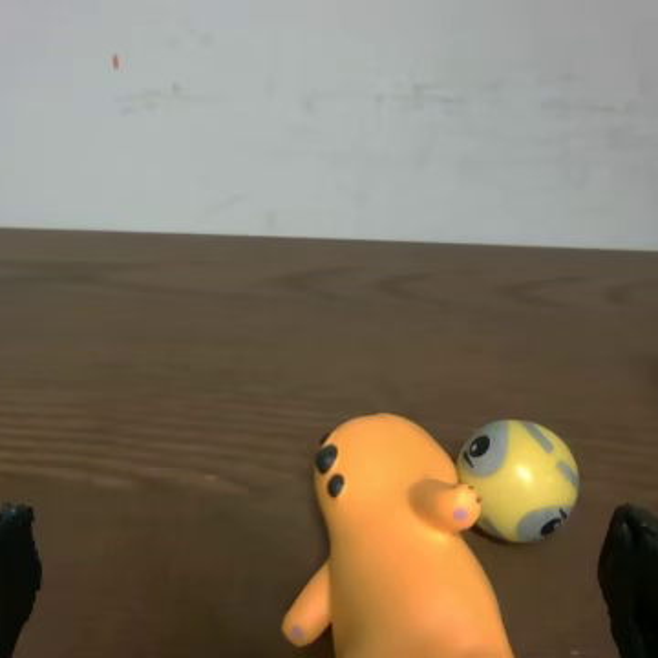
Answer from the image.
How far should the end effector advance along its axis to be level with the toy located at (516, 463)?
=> 15.4 centimetres
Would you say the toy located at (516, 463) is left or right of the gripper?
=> right
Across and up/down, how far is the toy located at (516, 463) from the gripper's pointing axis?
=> 9.8 centimetres to the right / 10.8 centimetres down
